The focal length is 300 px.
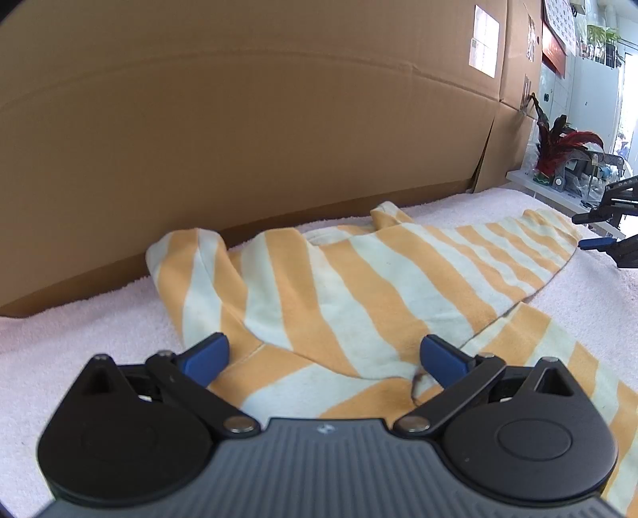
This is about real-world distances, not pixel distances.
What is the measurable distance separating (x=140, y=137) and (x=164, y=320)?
0.393 ft

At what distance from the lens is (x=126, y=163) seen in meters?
0.152

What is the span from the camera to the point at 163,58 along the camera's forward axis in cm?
12.7

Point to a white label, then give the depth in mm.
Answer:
(483, 42), 260 mm

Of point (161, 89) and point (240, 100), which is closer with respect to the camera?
point (161, 89)

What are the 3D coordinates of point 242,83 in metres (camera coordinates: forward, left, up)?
(0.168, 0.057, 0.123)

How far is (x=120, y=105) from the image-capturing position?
0.421 feet

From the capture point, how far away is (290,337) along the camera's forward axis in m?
0.153

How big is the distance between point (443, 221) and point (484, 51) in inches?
9.63

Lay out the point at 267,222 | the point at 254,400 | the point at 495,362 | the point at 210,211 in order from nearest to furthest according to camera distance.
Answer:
the point at 495,362 < the point at 254,400 < the point at 210,211 < the point at 267,222

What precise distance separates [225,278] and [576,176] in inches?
26.24

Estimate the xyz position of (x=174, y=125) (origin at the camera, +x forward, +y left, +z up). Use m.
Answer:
(0.160, 0.099, 0.091)

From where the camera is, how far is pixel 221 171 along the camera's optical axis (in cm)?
20.0

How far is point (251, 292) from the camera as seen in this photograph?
180mm

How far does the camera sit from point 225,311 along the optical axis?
15.9cm

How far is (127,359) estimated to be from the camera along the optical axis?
0.141 metres

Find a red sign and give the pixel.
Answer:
(553, 52)

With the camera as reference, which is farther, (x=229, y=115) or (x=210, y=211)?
(x=210, y=211)

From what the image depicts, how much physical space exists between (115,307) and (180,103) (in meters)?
0.147
